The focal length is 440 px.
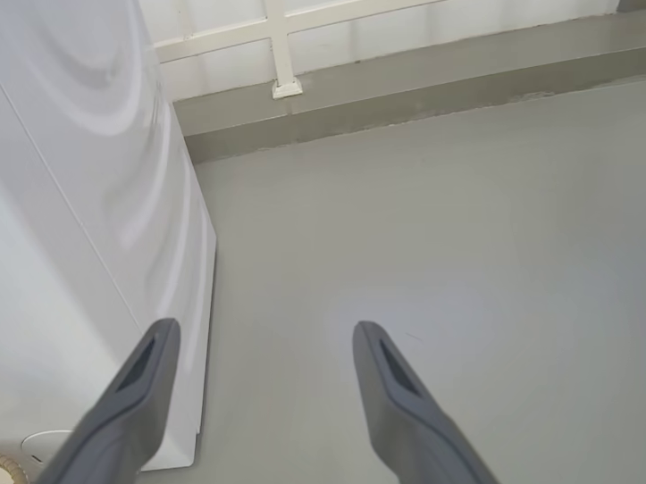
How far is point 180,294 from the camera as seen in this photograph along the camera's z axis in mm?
479

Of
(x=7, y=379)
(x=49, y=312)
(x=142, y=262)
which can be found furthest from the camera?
(x=142, y=262)

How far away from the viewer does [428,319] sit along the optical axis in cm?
58.2

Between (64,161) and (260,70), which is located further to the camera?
(260,70)

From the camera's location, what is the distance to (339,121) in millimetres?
975

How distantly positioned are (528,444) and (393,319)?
20.0 cm

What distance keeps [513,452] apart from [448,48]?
940mm

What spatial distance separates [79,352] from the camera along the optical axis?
297 millimetres

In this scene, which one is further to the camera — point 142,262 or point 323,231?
point 323,231

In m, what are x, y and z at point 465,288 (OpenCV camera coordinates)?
(0.185, 0.063, 0.614)

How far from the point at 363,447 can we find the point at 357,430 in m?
0.020

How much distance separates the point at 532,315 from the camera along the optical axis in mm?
567

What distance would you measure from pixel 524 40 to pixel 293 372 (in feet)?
3.094

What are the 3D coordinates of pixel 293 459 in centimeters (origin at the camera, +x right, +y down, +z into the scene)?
(-3.0, 22.9, 45.3)

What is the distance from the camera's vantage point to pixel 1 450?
37.6cm

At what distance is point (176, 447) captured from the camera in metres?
0.402

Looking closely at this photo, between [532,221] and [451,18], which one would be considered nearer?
[532,221]

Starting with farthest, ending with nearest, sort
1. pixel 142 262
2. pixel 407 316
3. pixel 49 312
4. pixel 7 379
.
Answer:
pixel 407 316 → pixel 142 262 → pixel 7 379 → pixel 49 312

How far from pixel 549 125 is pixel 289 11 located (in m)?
0.568

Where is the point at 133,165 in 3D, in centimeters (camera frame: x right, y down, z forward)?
(-17.9, -7.3, 39.9)

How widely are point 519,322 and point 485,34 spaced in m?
0.833

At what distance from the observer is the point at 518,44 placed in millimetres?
1060

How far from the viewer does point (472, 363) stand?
52.5 centimetres
